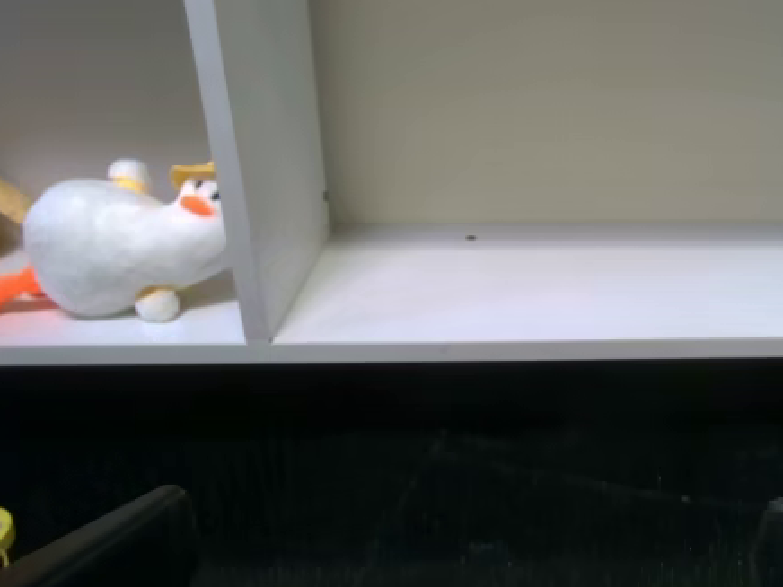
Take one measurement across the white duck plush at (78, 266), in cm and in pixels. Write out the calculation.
Actual size: about 7.4 cm
Endpoints: (78, 180), (79, 315)
Apparent size = sqrt((79 - 78)^2 + (315 - 180)^2) = 135 px
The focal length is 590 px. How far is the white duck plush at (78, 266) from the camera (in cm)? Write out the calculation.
Distance = focal length * actual size / apparent size = 590 * 7.4 / 135 = 32.3 cm
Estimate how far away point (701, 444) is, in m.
0.376
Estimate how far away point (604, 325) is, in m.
0.338
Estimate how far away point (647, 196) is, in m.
0.471
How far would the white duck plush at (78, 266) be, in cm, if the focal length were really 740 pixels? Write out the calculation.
Distance = focal length * actual size / apparent size = 740 * 7.4 / 135 = 40.6 cm
